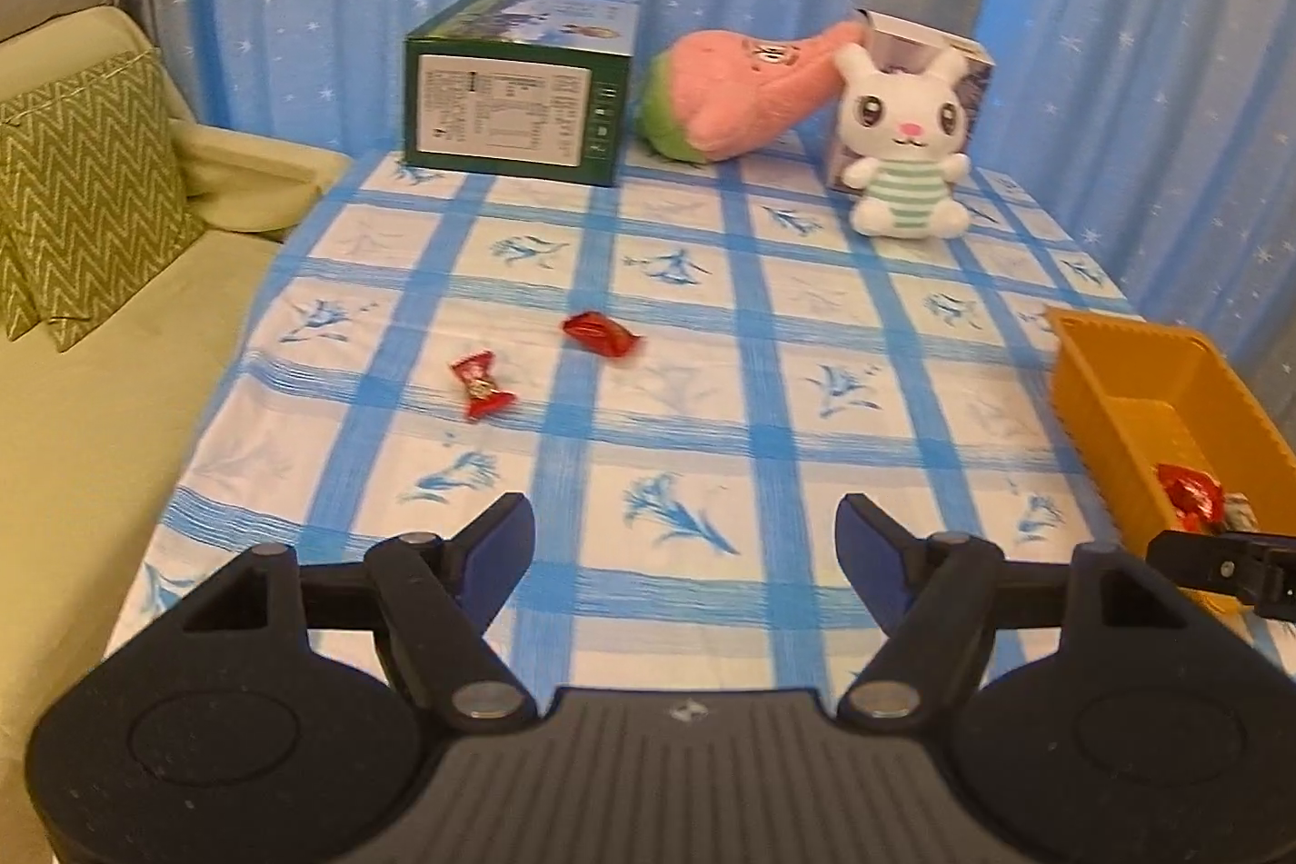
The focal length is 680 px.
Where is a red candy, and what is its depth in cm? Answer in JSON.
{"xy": [602, 334], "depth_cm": 43.3}
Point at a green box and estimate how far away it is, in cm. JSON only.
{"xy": [515, 84], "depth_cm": 54.8}
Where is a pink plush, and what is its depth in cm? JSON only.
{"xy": [722, 92], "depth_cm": 62.1}
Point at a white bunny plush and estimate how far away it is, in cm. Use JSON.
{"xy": [904, 124], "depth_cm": 57.3}
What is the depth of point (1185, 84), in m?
0.713
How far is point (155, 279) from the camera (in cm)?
87.9
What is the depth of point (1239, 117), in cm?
68.1
